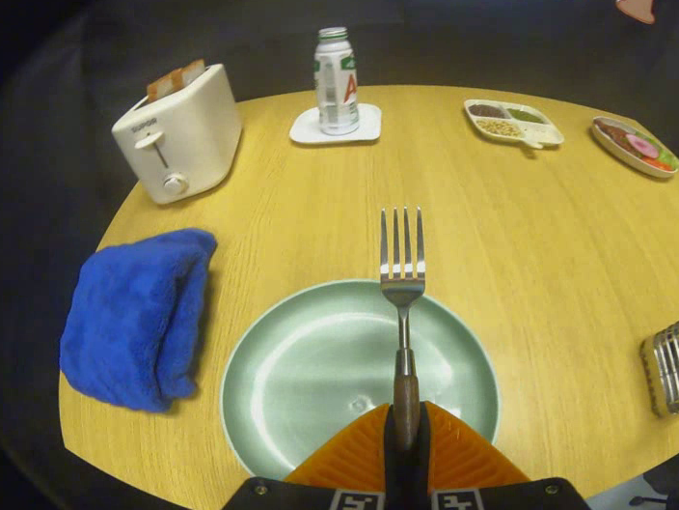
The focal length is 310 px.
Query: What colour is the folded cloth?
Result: Bright blue
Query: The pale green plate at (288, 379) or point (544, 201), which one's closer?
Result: The pale green plate at (288, 379)
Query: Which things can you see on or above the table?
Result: I can see a toaster with bread, a bottle on a white coaster, a folded cloth, a plate, a fork, a divided tray, a dish of food and a metal object at the right edge.
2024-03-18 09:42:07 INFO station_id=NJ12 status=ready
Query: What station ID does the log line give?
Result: The station ID in the log line is NJ12.
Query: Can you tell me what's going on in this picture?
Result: A gripper with orange fingers holds a fork over a plate on a wooden table set with a toaster, a bottle, a cloth and some food.
